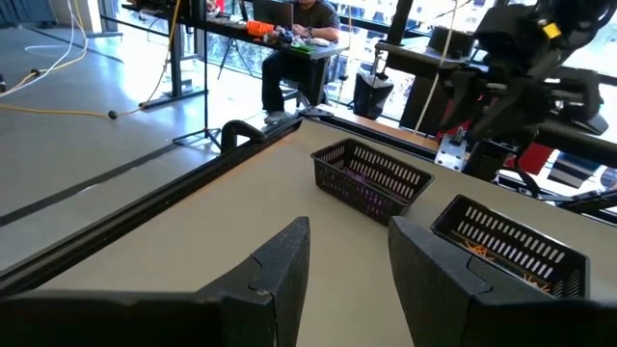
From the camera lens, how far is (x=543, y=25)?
34.1cm

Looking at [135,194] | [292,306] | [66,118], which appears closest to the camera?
[292,306]

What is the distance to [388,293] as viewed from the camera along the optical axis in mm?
331

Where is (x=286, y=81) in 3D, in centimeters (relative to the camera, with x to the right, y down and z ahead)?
(-20.2, -78.0, 257.7)

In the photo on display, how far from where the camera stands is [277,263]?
0.07 meters

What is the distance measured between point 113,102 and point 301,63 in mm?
1566

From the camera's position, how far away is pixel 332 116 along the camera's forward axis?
705 millimetres

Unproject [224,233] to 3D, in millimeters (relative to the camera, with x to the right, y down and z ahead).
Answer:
(-101, 67, 361)

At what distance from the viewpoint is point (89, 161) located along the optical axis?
5.972 ft

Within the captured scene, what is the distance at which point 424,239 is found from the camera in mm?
84

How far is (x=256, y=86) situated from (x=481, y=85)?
10.684 ft

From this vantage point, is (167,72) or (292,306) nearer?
(292,306)

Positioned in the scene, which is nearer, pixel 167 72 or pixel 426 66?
pixel 426 66

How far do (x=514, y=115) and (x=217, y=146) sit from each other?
206.7cm

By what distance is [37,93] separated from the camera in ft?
7.94

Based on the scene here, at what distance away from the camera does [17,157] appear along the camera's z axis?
5.682 feet

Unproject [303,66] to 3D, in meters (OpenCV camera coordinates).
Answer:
(-0.060, -0.822, 2.333)

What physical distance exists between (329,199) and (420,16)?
932mm

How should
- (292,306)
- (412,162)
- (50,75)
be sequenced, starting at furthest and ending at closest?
(50,75) > (412,162) > (292,306)

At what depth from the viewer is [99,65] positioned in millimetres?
3180

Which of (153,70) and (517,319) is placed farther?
(153,70)

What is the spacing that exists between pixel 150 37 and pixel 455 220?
4217 millimetres

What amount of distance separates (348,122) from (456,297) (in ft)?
2.14
